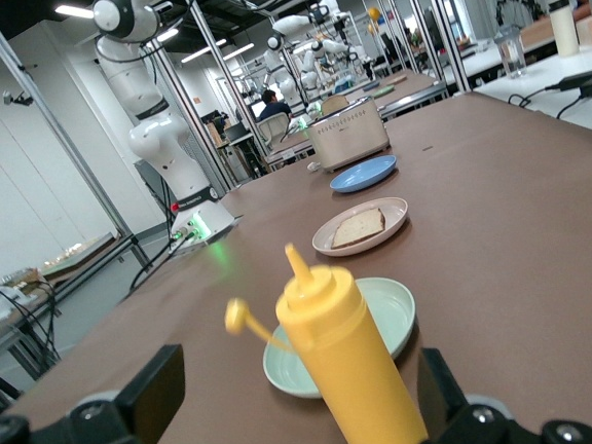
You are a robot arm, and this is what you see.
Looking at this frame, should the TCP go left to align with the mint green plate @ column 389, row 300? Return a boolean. false
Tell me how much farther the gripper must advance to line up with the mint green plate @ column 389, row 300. Close to 34.0 centimeters.
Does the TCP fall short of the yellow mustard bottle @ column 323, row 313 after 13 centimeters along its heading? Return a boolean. false
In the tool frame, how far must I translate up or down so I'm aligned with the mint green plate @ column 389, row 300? You'd move 9.7 centimeters down.
